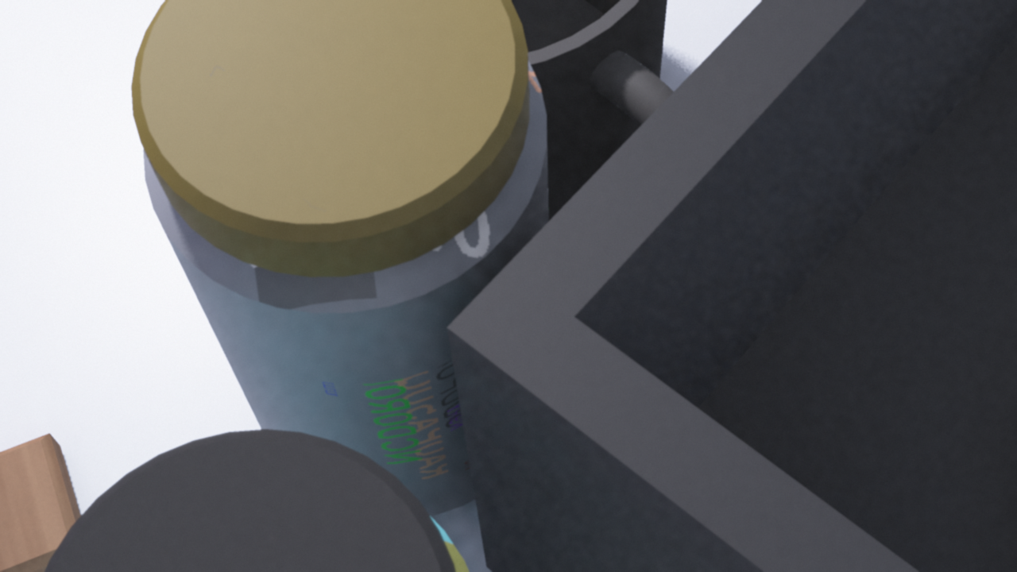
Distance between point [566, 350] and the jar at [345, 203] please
3.9 centimetres
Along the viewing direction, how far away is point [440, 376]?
25.9 centimetres
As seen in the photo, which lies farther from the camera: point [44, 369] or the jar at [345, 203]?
point [44, 369]
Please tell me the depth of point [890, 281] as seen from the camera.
34.5 centimetres
